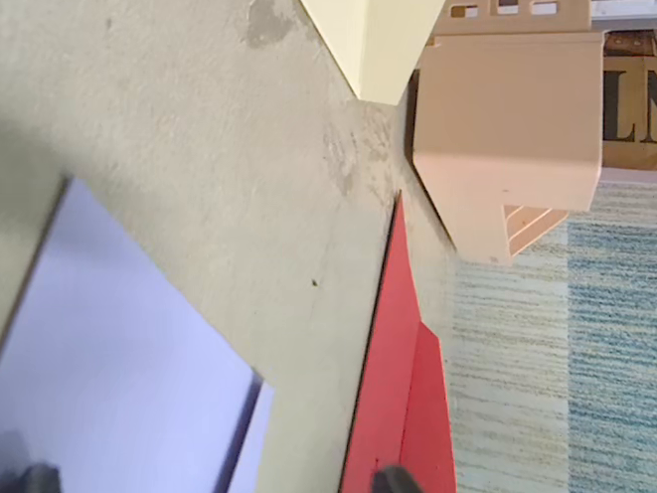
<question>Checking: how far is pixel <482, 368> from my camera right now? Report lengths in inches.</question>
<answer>28.5 inches</answer>
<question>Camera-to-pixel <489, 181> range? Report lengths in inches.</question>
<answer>15.5 inches</answer>
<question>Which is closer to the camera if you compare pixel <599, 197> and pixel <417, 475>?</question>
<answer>Pixel <417, 475></answer>
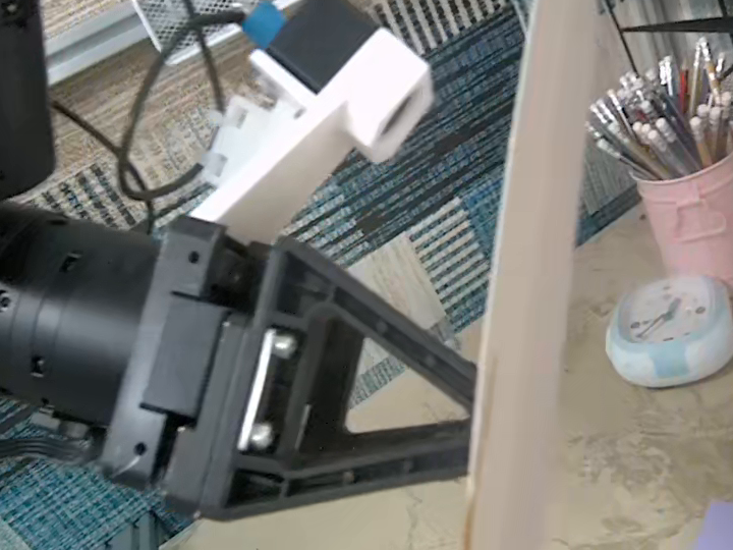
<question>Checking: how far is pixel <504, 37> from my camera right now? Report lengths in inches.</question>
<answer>28.4 inches</answer>
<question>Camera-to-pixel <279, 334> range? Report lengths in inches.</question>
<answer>7.0 inches</answer>
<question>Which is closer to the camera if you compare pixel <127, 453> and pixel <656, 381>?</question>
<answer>Pixel <127, 453></answer>
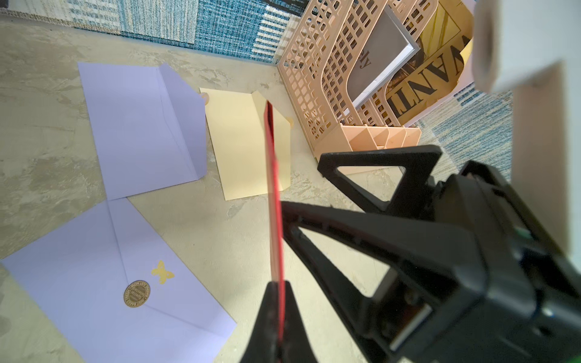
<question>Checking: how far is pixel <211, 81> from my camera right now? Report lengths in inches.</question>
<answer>16.1 inches</answer>
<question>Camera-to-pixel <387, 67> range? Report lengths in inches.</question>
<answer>16.0 inches</answer>
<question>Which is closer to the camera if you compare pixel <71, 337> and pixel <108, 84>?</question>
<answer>Pixel <71, 337></answer>
